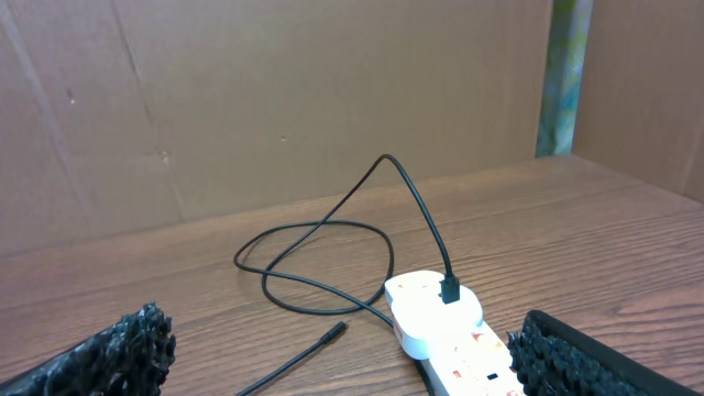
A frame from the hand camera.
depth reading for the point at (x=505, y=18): 57 centimetres
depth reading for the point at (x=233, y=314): 38 centimetres
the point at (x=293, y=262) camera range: 46 centimetres
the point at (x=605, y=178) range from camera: 56 centimetres
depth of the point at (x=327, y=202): 61 centimetres
